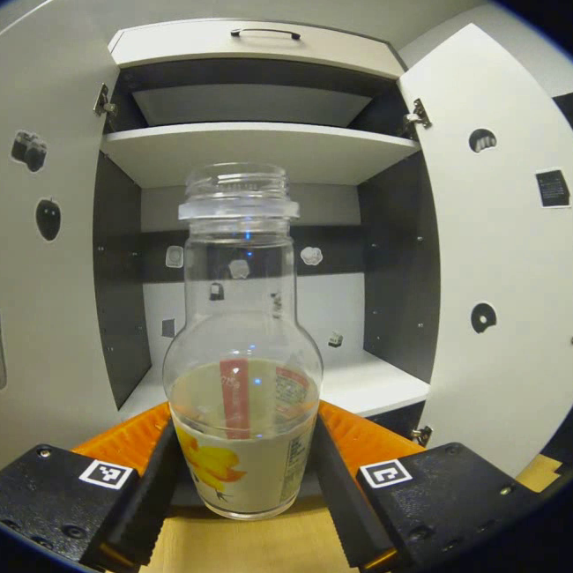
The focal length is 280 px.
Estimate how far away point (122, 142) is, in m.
0.332
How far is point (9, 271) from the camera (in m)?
0.152
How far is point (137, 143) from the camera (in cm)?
34.4
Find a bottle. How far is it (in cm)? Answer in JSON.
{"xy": [241, 369], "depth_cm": 8.9}
